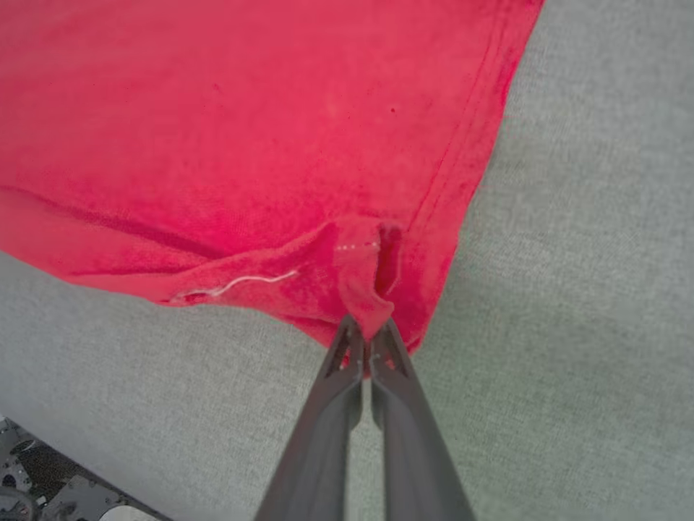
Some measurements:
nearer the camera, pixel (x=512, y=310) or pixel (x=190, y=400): Pixel (x=512, y=310).
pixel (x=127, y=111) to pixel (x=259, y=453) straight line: 180 mm.
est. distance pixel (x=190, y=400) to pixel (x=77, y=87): 174 mm.
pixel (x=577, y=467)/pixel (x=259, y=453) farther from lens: Pixel (x=259, y=453).
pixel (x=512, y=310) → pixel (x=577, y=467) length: 68 mm.
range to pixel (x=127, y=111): 180 mm.
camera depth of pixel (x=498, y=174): 151 mm.
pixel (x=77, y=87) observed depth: 189 mm.
